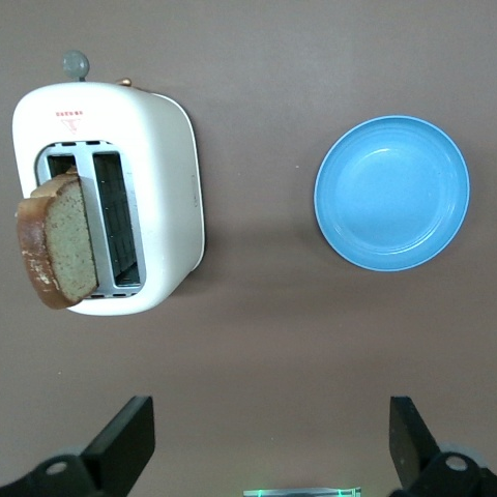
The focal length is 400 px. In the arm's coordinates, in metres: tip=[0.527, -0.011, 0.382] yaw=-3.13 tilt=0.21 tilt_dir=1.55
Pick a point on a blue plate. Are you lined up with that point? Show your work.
Blue plate: at (392, 181)
Spot straight below the gripper: (291, 214)
Offset right in the picture: about 0.132 m
Offset up in the picture: about 0.041 m
Picture right, in the arm's axes = (cos(yaw), sin(yaw)) = (cos(-3.13), sin(-3.13)) = (-1.000, -0.012)
Picture up, in the arm's axes = (-sin(yaw), cos(yaw)) = (0.012, -1.000)
Move = offset right * picture right + offset up * picture up = 0.132 * (-1.000, -0.012) + 0.041 * (0.012, -1.000) = (-0.132, -0.043) m
Goal = tip + move = (0.527, -0.011) + (-0.132, -0.043) = (0.395, -0.054) m
Distance to move = sqrt((-0.132)^2 + (-0.043)^2) = 0.139 m
Lined up (within 0.02 m)? 0.139 >= 0.02, so no
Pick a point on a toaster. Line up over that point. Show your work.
Toaster: at (125, 137)
Spot straight below the gripper: (291, 214)
Offset right in the picture: about -0.143 m
Offset up in the picture: about 0.106 m
Picture right, in the arm's axes = (cos(yaw), sin(yaw)) = (cos(-3.13), sin(-3.13)) = (-1.000, -0.012)
Picture up, in the arm's axes = (-sin(yaw), cos(yaw)) = (0.012, -1.000)
Move = offset right * picture right + offset up * picture up = -0.143 * (-1.000, -0.012) + 0.106 * (0.012, -1.000) = (0.144, -0.104) m
Goal = tip + move = (0.527, -0.011) + (0.144, -0.104) = (0.671, -0.115) m
Distance to move = sqrt(0.144^2 + (-0.104)^2) = 0.178 m
Lined up to begin with (within 0.02 m)? 0.178 >= 0.02, so no
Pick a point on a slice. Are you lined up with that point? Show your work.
Slice: at (52, 223)
Spot straight below the gripper: (291, 214)
Offset right in the picture: about -0.186 m
Offset up in the picture: about 0.042 m (as if seen from straight overhead; perspective puts the point's pixel below the landing spot)
Picture right, in the arm's axes = (cos(yaw), sin(yaw)) = (cos(-3.13), sin(-3.13)) = (-1.000, -0.012)
Picture up, in the arm's axes = (-sin(yaw), cos(yaw)) = (0.012, -1.000)
Move = offset right * picture right + offset up * picture up = -0.186 * (-1.000, -0.012) + 0.042 * (0.012, -1.000) = (0.187, -0.040) m
Goal = tip + move = (0.527, -0.011) + (0.187, -0.040) = (0.714, -0.051) m
Distance to move = sqrt(0.187^2 + (-0.040)^2) = 0.191 m
Lined up (within 0.02 m)? 0.191 >= 0.02, so no
